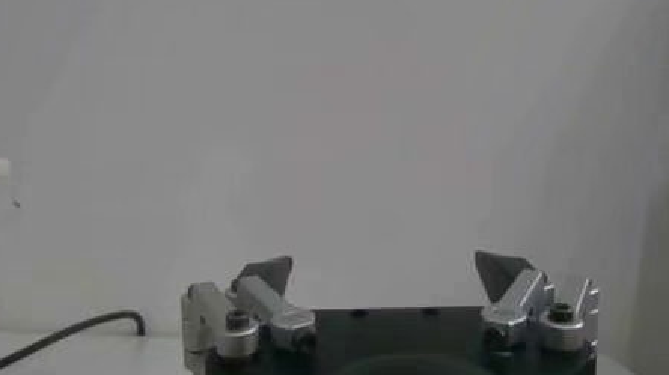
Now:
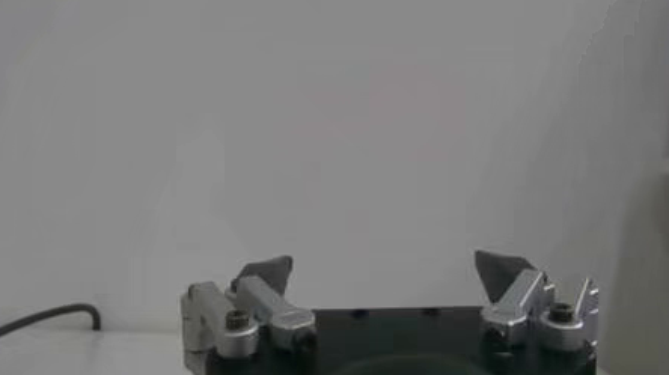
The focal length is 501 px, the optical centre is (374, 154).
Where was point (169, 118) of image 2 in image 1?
[201, 134]
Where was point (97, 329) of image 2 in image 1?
[141, 334]
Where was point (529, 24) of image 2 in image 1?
[544, 31]
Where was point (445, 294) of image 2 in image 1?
[468, 297]
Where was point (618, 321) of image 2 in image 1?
[642, 321]
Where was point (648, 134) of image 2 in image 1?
[667, 135]
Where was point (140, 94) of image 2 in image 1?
[174, 112]
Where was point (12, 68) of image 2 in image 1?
[57, 93]
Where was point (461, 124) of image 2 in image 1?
[480, 131]
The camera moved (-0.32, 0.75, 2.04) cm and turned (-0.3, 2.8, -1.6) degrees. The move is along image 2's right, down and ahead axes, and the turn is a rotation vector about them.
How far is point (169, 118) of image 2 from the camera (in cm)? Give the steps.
Match in image 1: (201, 134)
Lens distortion: small
Corrected for the turn = (201, 134) rotated by (0.3, -2.8, 1.6) degrees = (174, 126)
Disparity in y = 126 - 118 = 8 px, too small to triangulate
Depth by eye ~ 50.2 cm
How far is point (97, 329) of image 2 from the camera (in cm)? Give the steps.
Match in image 1: (141, 334)
Lens distortion: small
Corrected for the turn = (141, 334) rotated by (0.3, -2.8, 1.6) degrees = (106, 328)
Disparity in x = 106 - 97 = 9 px, too small to triangulate
Depth by eye ~ 49.2 cm
